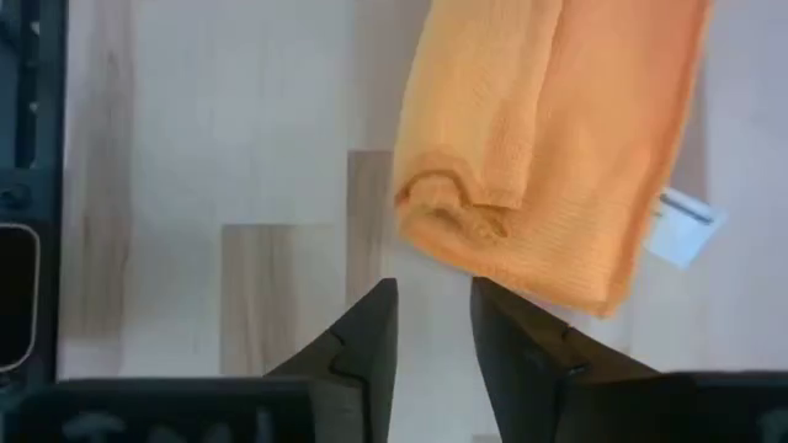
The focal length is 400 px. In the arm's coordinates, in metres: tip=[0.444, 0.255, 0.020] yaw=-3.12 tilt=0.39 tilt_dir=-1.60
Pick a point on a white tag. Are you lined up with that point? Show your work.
White tag: at (683, 228)
Going straight down, the gripper lands at: (423, 280)
Gap right in the picture ≈ 0.094 m
Gap up in the picture ≈ 0.019 m
Picture right, in the arm's axes = (cos(yaw), sin(yaw)) = (cos(-3.12), sin(-3.12)) = (-1.000, -0.022)
Picture up, in the arm's axes = (-sin(yaw), cos(yaw)) = (0.022, -1.000)
Move = gap right * picture right + gap up * picture up = 0.094 * (-1.000, -0.022) + 0.019 * (0.022, -1.000) = (-0.094, -0.021) m
New position = tip + move = (0.444, 0.255) + (-0.094, -0.021) = (0.350, 0.234) m
Length of the move = sqrt((-0.094)^2 + (-0.021)^2) = 0.096 m
Lined up (within 0.02 m)? 0.096 >= 0.02, so no
